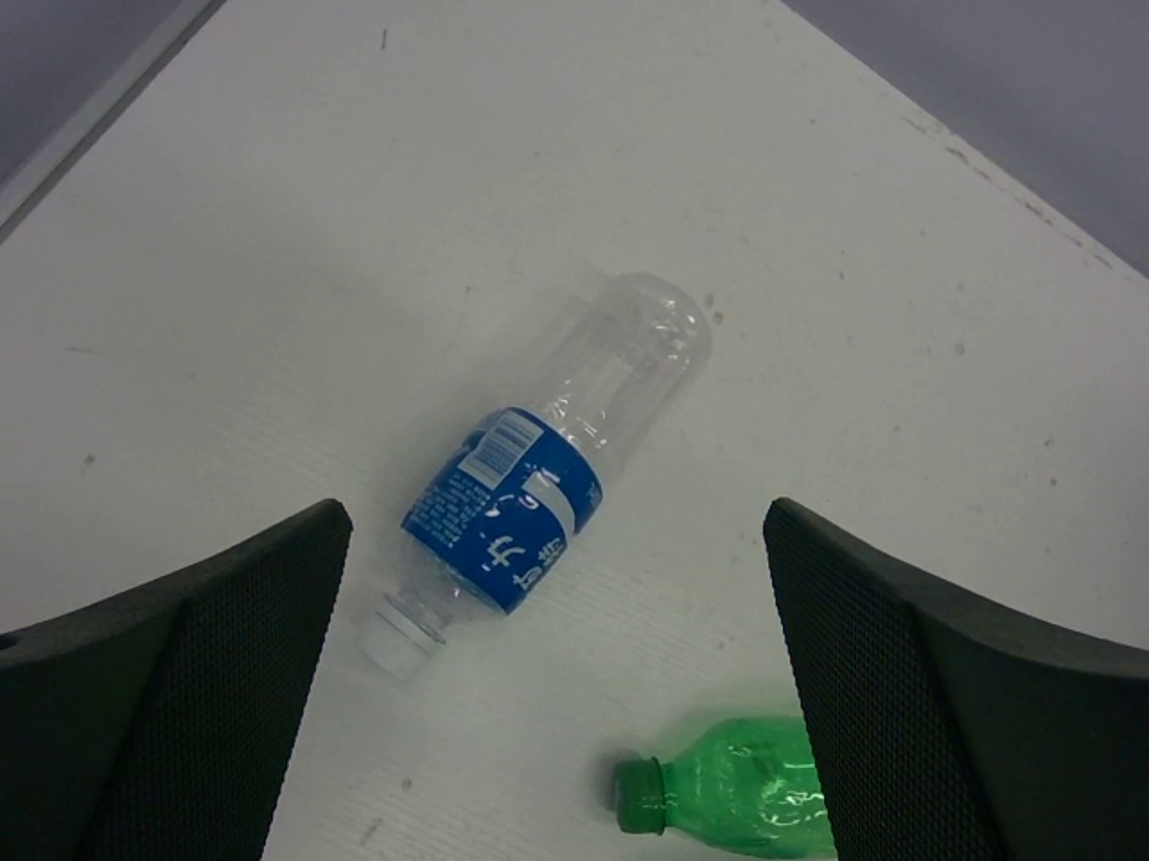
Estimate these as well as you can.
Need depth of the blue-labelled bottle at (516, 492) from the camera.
Roughly 28.0 centimetres.
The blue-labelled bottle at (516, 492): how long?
Roughly 20.8 centimetres.
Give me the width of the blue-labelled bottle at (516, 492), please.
Roughly 6.2 centimetres.
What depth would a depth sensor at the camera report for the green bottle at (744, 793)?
Roughly 31.3 centimetres.
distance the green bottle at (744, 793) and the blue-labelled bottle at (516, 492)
Roughly 17.3 centimetres.
